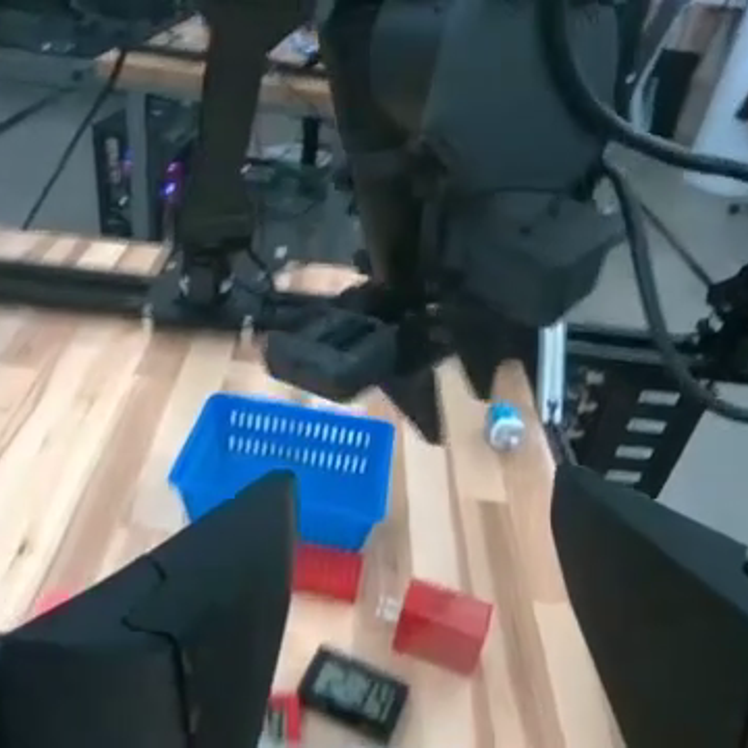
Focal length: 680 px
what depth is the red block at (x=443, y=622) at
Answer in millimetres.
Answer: 424 millimetres
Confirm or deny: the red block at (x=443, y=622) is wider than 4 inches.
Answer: no
